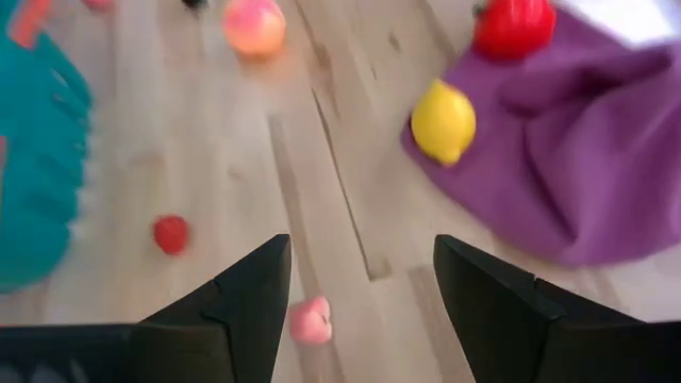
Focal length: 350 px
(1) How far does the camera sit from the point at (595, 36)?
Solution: roughly 11.2 in
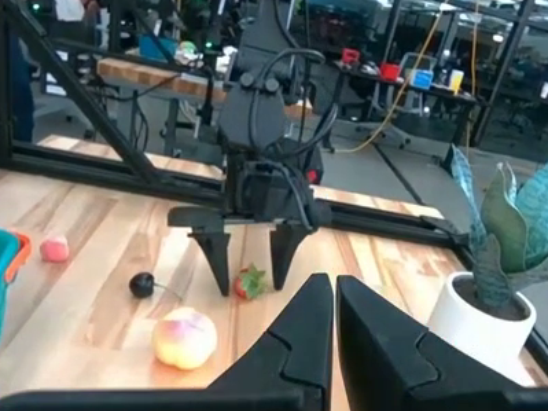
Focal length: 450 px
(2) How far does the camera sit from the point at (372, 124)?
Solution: roughly 175.6 in
